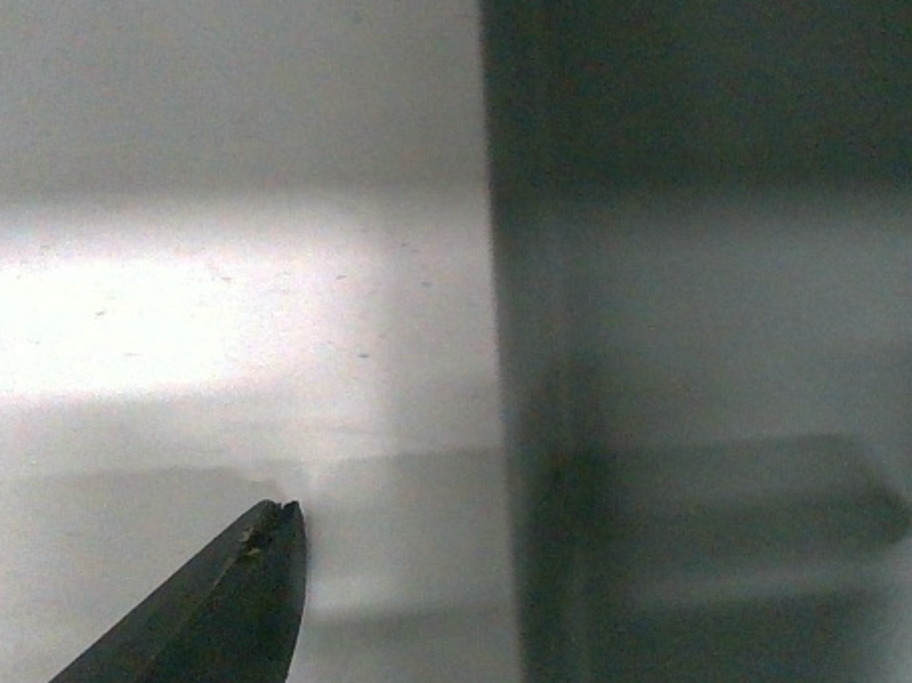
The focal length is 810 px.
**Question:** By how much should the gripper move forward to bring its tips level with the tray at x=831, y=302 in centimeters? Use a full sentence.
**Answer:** The approach-axis offset between the TCP and the tray at x=831, y=302 is 2.4 cm.

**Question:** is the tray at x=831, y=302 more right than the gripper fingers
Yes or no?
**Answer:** Yes

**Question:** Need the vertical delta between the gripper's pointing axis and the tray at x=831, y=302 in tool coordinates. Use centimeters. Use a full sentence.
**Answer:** The TCP, moving up or down in the tool frame to center on the tray at x=831, y=302, needs to go 1.7 cm up.

